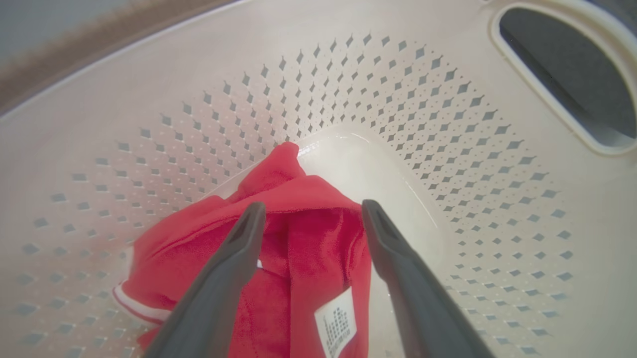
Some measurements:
does the spot at pixel (527, 201) sit closer to the lens than the spot at pixel (208, 129) does
=> yes
does the spot at pixel (168, 176) sit closer to the lens than the spot at pixel (365, 156) does
=> yes
does the spot at pixel (122, 106) sit closer to the lens than the spot at pixel (502, 143) does
=> yes
Quick one: depth of the spot at pixel (83, 328) (meters)?
=> From where the picture was taken, the spot at pixel (83, 328) is about 0.137 metres away.
The spot at pixel (83, 328) to the spot at pixel (527, 201), how far (meters)?
=> The straight-line distance between the spot at pixel (83, 328) and the spot at pixel (527, 201) is 0.284 metres.
How far is the spot at pixel (168, 176) away from the spot at pixel (365, 156) (meters)?
=> In the real scene, the spot at pixel (168, 176) and the spot at pixel (365, 156) are separated by 0.174 metres, point to point.
What distance separates the spot at pixel (122, 106) from the spot at pixel (208, 129) (meters)?
=> The straight-line distance between the spot at pixel (122, 106) and the spot at pixel (208, 129) is 0.057 metres.
